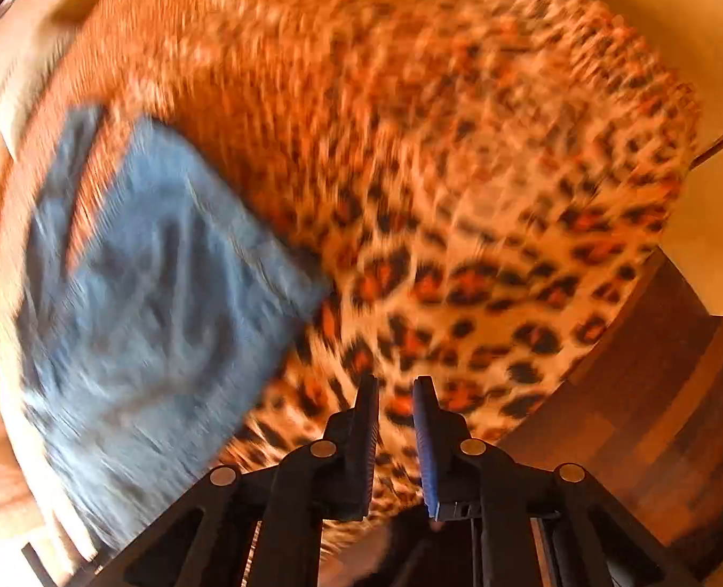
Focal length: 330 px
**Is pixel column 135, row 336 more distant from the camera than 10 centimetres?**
yes

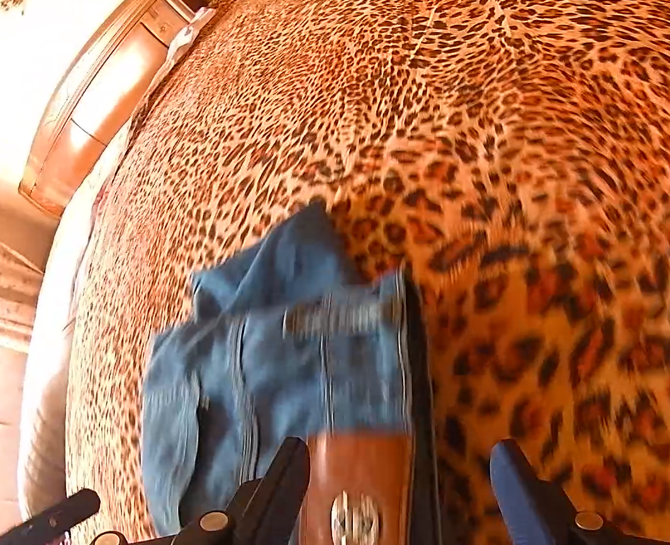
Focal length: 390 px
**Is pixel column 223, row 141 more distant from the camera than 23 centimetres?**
yes

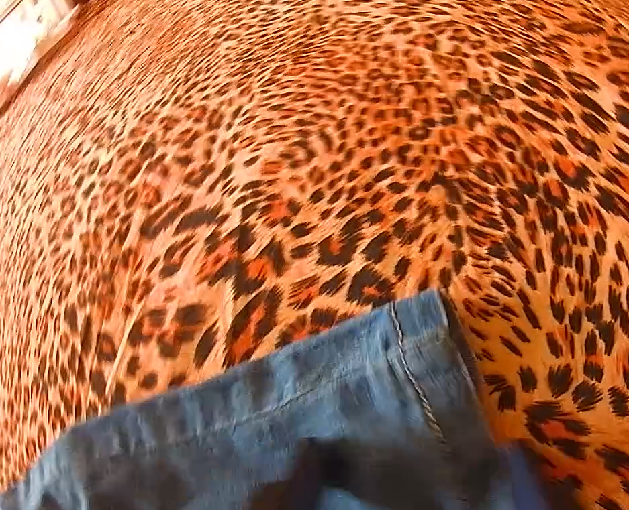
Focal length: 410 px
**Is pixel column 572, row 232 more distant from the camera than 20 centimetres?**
no

